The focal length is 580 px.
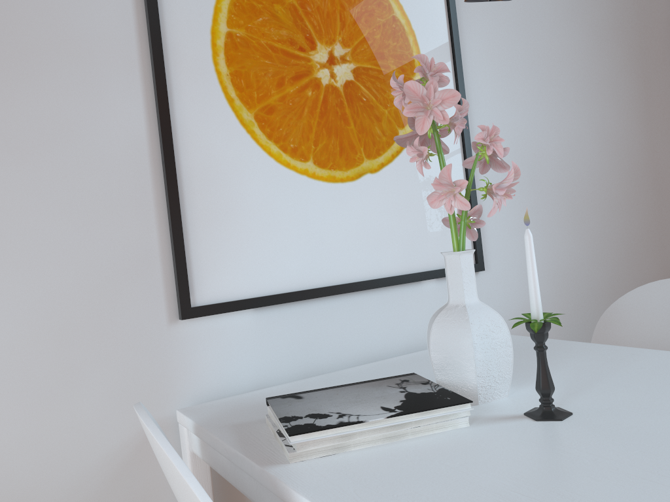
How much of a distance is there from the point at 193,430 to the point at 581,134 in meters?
1.42

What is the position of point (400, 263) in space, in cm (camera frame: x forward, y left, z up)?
(137, -20, -5)

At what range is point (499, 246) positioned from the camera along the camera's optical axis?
155 cm

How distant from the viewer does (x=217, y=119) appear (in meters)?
1.17

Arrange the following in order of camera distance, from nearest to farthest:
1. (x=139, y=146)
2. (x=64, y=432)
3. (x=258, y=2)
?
(x=64, y=432) < (x=139, y=146) < (x=258, y=2)

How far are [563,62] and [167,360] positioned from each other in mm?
1416

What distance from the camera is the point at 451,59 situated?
4.89 ft

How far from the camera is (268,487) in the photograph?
723 mm

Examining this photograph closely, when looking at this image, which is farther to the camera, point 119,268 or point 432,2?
point 432,2

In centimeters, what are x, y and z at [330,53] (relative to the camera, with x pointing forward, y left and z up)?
(131, -3, 43)

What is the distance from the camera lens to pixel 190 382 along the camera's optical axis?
1.12 m

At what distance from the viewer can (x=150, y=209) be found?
110cm

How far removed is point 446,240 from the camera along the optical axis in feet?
4.75

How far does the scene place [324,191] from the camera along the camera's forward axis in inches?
50.4

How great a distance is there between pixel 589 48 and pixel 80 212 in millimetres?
1566

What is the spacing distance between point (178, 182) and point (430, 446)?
673 millimetres

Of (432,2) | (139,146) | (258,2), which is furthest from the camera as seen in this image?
(432,2)

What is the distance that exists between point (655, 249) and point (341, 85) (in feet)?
4.16

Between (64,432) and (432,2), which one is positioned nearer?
(64,432)

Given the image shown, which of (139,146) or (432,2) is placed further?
(432,2)

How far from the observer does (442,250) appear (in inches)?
56.7

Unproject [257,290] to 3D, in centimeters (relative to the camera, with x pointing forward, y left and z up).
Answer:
(119, 12, -9)

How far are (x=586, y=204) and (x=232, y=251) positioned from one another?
1143 mm
